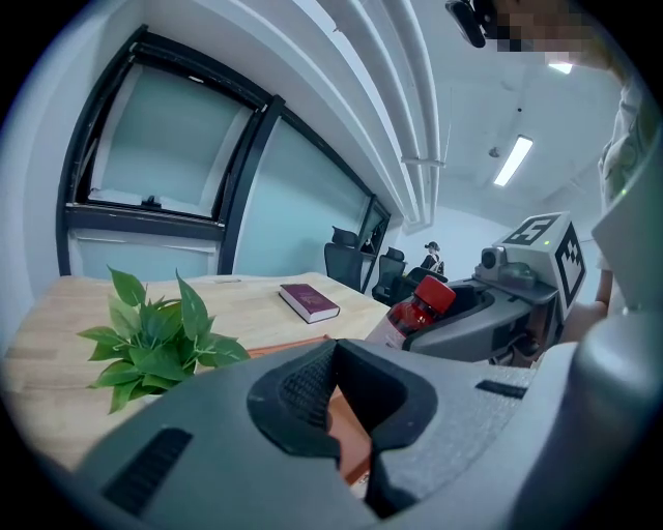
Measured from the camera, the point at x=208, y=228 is 28.4 inches away.
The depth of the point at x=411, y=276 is 46.2 inches.
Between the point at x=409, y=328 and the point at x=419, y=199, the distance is 106.8 inches.
